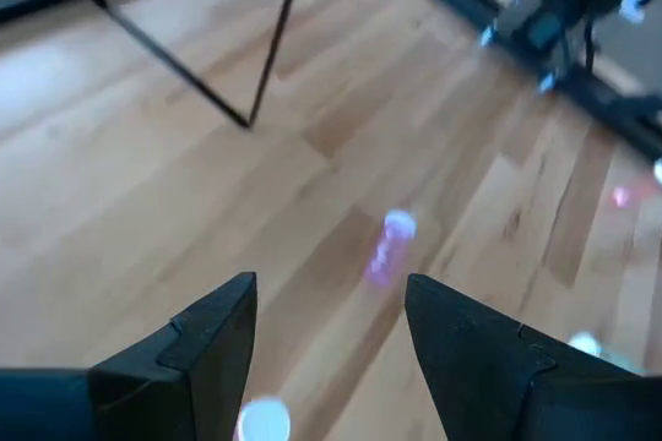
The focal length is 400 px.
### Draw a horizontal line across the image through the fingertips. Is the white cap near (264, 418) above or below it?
below

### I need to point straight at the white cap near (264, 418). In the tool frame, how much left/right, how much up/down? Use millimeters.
left: 30mm, down: 105mm

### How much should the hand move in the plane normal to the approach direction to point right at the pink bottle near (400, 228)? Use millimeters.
right: 73mm, down: 65mm

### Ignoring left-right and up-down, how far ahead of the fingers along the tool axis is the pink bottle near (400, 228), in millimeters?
about 224mm

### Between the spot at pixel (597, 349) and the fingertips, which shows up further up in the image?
the fingertips

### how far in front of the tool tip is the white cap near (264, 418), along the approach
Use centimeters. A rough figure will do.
about 6cm

